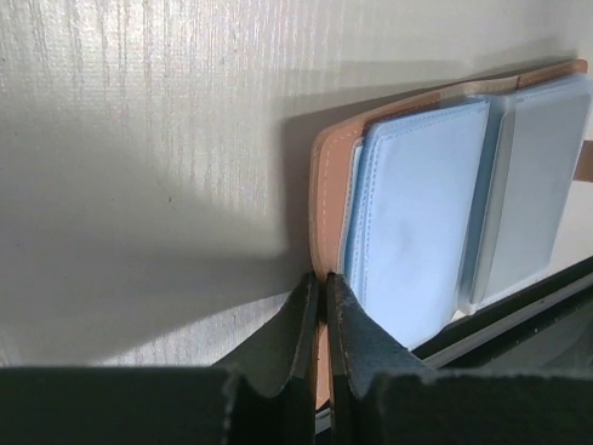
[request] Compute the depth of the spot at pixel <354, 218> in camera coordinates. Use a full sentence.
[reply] The camera is separated from the spot at pixel <354, 218> by 0.141 metres.
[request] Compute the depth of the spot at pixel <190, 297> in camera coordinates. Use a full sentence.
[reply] The camera is separated from the spot at pixel <190, 297> by 0.129 metres.
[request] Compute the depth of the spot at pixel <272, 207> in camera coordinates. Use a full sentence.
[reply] The camera is separated from the spot at pixel <272, 207> by 0.134 metres.
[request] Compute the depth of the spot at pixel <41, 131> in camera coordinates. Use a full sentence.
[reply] The camera is separated from the spot at pixel <41, 131> by 0.095 metres.
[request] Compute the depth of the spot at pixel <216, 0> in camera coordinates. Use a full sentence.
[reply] The camera is separated from the spot at pixel <216, 0> by 0.105 metres.
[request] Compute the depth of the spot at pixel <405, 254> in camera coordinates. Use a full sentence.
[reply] The camera is separated from the spot at pixel <405, 254> by 0.162 metres.
